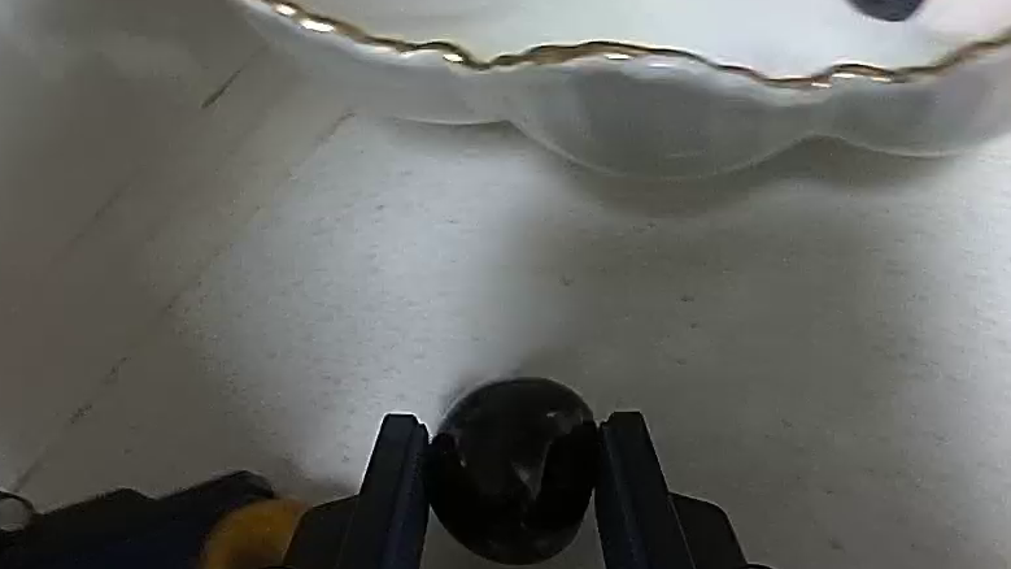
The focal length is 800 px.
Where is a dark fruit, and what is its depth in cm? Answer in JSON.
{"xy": [517, 450], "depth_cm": 11.3}
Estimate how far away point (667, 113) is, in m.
0.106
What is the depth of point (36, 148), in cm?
23.9
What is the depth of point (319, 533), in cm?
9.4
